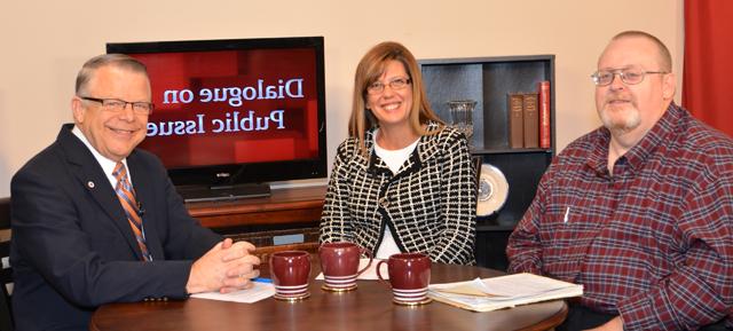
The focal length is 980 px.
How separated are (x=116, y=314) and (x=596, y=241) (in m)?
1.30

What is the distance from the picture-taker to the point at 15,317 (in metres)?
2.54

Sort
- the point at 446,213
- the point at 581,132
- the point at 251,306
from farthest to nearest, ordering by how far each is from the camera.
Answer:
the point at 581,132, the point at 446,213, the point at 251,306

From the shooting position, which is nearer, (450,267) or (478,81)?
(450,267)

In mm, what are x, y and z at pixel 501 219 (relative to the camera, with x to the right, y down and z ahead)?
(629, 252, 4566)

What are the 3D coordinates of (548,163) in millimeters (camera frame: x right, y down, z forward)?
(847, -11, 4555)

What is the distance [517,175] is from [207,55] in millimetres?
1546

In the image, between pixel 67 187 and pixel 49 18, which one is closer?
pixel 67 187

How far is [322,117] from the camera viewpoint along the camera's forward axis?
4281 millimetres

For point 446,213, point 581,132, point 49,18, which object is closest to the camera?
point 446,213

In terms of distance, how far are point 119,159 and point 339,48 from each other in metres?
1.98

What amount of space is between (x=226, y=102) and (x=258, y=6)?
54cm

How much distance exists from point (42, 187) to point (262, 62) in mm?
1841

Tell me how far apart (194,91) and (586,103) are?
2.01m

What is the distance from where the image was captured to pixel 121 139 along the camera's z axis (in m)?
2.66

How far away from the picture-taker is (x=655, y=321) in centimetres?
248

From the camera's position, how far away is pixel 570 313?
267 centimetres

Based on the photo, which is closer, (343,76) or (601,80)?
(601,80)

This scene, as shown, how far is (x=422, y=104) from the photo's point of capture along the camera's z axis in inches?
134

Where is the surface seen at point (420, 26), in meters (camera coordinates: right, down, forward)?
(0.26, -0.67, 4.69)

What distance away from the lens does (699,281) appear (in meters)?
2.46

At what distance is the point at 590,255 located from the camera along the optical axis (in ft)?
8.81

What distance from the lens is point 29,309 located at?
251 centimetres
